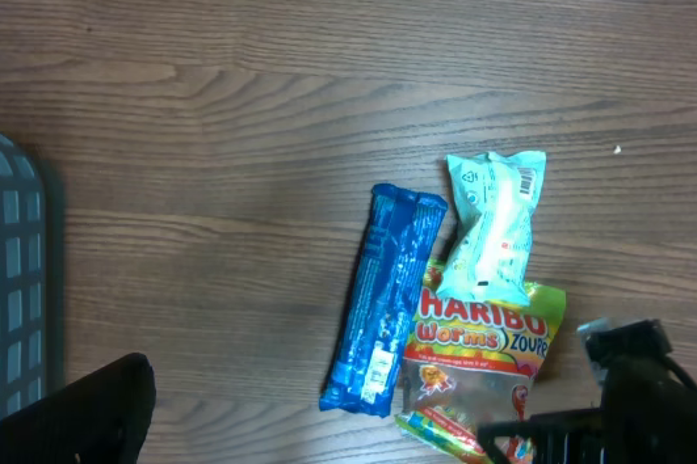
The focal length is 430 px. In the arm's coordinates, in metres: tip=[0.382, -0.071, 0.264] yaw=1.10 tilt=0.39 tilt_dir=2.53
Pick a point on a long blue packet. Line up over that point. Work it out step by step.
Long blue packet: at (406, 216)
Where the gripper would land: (352, 246)
Error right in the image ~ 0.042 m
Error up in the image ~ 0.027 m
Image right, in the arm's axes = (cos(yaw), sin(yaw)) = (cos(1.10), sin(1.10)) = (0.454, 0.891)
Image up, in the arm's axes = (-sin(yaw), cos(yaw)) = (-0.891, 0.454)
Move = error right * image right + error up * image up = 0.042 * (0.454, 0.891) + 0.027 * (-0.891, 0.454) = (-0.005, 0.050) m
New position = tip + move = (0.382, -0.071) + (-0.005, 0.050) = (0.377, -0.021) m
Length of the move = sqrt((-0.005)**2 + 0.050**2) = 0.050 m
Lined up before the move (within 0.02 m)? 0.050 >= 0.02, so no
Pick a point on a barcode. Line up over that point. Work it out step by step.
Barcode: at (529, 174)
Where the gripper would land: (352, 246)
Error right in the image ~ 0.139 m
Error up in the image ~ 0.062 m
Image right, in the arm's axes = (cos(yaw), sin(yaw)) = (cos(1.10), sin(1.10)) = (0.454, 0.891)
Image up, in the arm's axes = (-sin(yaw), cos(yaw)) = (-0.891, 0.454)
Move = error right * image right + error up * image up = 0.139 * (0.454, 0.891) + 0.062 * (-0.891, 0.454) = (0.008, 0.152) m
New position = tip + move = (0.382, -0.071) + (0.008, 0.152) = (0.390, 0.081) m
Length of the move = sqrt(0.008**2 + 0.152**2) = 0.152 m
Lined up before the move (within 0.02 m)? 0.152 >= 0.02, so no
